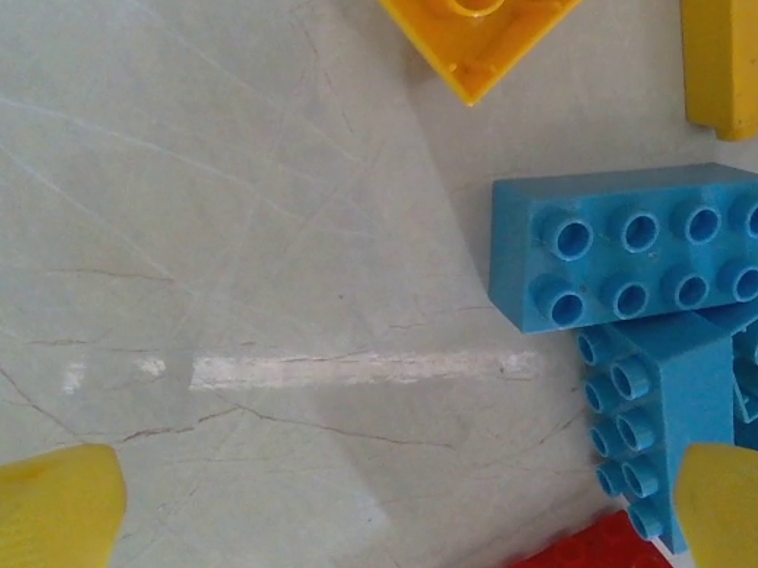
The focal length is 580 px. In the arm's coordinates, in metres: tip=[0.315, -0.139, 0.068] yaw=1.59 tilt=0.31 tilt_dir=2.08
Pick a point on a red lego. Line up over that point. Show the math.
Red lego: at (602, 565)
Spot straight below the gripper: (341, 340)
Gap right in the image ~ 0.073 m
Gap up in the image ~ -0.077 m
Image right, in the arm's axes = (cos(yaw), sin(yaw)) = (cos(1.59), sin(1.59)) = (-0.019, 1.000)
Image up, in the arm's axes = (-sin(yaw), cos(yaw)) = (-1.000, -0.019)
Move = gap right * image right + gap up * image up = 0.073 * (-0.019, 1.000) + (-0.077) * (-1.000, -0.019) = (0.076, 0.074) m
Target = tip + move = (0.315, -0.139) + (0.076, 0.074) = (0.391, -0.065) m
Distance to move = sqrt(0.076**2 + 0.074**2) = 0.106 m
Lined up before moving (within 0.02 m)? 0.106 >= 0.02, so no
